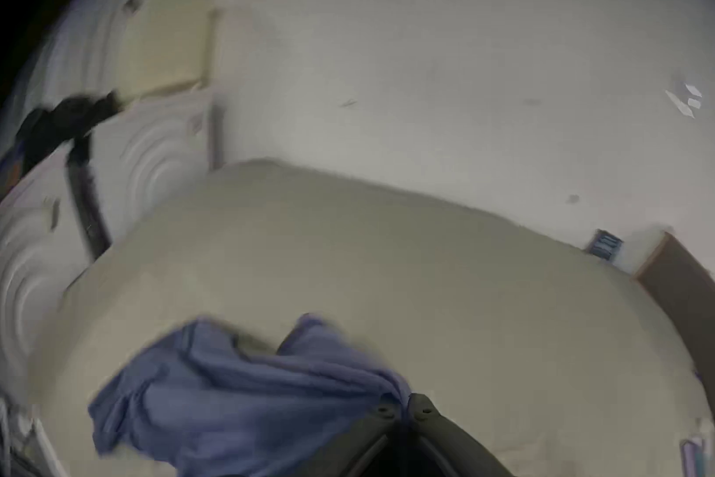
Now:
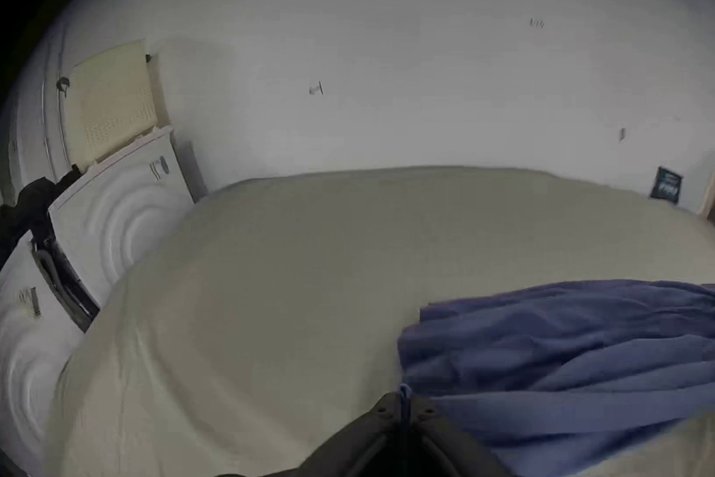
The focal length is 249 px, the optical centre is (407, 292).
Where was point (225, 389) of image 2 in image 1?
[267, 306]
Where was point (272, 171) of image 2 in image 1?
[287, 158]
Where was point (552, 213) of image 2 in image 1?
[490, 248]
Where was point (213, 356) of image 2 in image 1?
[257, 287]
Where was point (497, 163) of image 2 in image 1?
[466, 201]
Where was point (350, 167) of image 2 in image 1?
[353, 174]
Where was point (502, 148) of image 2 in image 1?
[473, 191]
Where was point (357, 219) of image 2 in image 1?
[356, 223]
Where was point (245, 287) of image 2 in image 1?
[277, 249]
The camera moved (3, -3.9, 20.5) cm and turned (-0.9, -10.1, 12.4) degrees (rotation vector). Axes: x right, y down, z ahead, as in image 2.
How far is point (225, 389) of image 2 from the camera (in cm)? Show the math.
In image 1: (267, 306)
Lens distortion: too large to triangulate
Depth ≈ 19.3 cm
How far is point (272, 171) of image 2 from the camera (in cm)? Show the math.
In image 1: (287, 158)
Lens distortion: too large to triangulate
Depth ≈ 75.4 cm
